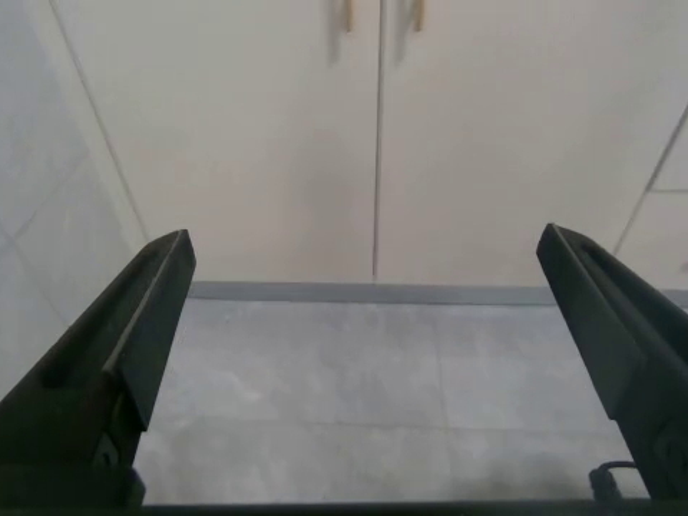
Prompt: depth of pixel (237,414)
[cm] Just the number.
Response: 79

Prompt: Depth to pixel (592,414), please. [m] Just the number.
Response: 0.79

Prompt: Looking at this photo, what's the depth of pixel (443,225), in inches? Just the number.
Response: 30

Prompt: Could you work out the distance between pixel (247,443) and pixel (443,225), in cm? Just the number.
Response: 48

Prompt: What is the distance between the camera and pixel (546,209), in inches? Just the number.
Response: 29

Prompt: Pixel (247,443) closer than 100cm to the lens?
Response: yes

